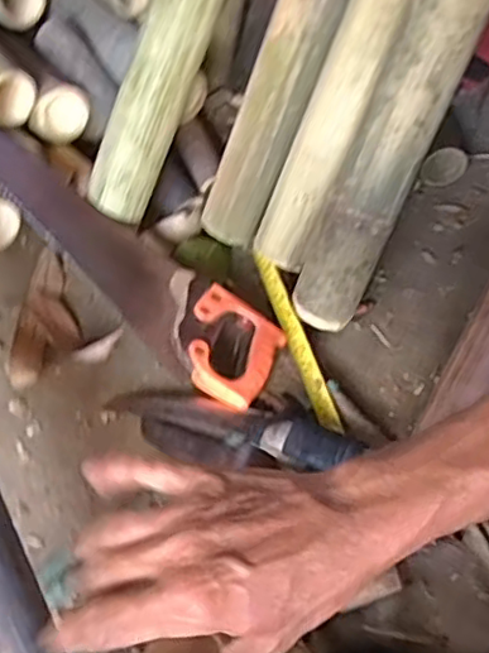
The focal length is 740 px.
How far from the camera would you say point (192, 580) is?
0.338 meters

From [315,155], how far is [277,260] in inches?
4.99

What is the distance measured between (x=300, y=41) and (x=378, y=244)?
0.727ft

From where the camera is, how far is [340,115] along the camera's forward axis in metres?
0.797

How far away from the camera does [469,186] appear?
1.027 m

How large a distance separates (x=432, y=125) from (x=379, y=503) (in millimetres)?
472

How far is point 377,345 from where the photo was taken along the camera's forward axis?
0.841 metres

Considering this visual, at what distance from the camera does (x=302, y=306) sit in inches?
32.74

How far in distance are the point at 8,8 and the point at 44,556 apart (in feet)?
2.445

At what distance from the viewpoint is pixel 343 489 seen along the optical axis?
365mm

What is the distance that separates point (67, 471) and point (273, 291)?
31.7 centimetres

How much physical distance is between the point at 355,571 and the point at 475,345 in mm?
347

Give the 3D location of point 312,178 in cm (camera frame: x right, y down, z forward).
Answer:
(7.5, -16.1, 83.4)

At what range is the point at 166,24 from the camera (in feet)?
2.472

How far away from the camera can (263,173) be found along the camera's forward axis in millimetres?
862

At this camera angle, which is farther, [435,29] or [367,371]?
[367,371]

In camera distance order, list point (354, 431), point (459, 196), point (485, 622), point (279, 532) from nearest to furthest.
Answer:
point (279, 532), point (485, 622), point (354, 431), point (459, 196)

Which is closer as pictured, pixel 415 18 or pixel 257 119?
pixel 415 18

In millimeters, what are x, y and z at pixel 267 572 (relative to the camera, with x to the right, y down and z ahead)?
(11, 117, 343)

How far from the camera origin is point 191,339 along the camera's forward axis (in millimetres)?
787

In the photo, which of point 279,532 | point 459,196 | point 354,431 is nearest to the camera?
point 279,532

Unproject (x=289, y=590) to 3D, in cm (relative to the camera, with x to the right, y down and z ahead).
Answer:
(2.2, 12.6, 34.4)
